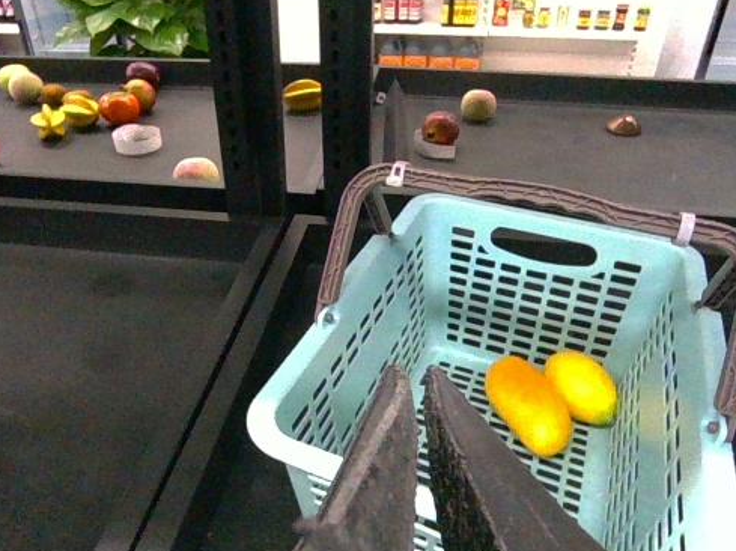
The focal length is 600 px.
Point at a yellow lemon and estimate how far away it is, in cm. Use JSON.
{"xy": [581, 387], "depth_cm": 60.3}
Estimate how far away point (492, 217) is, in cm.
63.3
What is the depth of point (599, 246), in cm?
60.3
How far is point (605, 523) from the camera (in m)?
0.511
